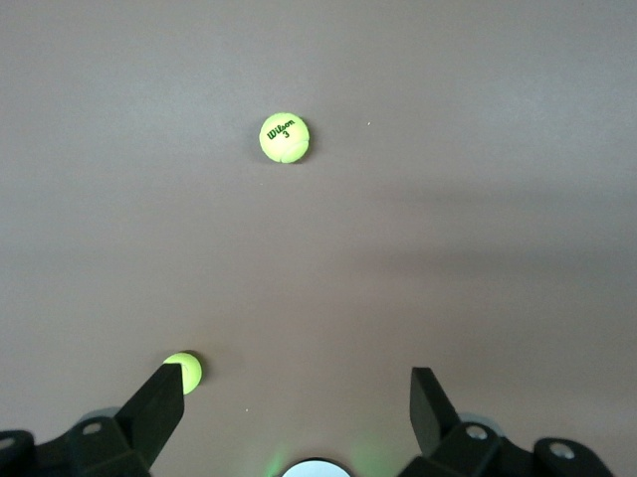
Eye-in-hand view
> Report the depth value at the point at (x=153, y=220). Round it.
Maybe 62 centimeters.
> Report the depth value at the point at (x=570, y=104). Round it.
Maybe 55 centimeters.
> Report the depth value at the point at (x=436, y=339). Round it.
Maybe 65 centimeters.
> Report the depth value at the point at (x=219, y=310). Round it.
Maybe 65 centimeters.
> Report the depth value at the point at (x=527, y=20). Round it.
Maybe 53 centimeters.
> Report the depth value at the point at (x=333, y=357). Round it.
Maybe 66 centimeters.
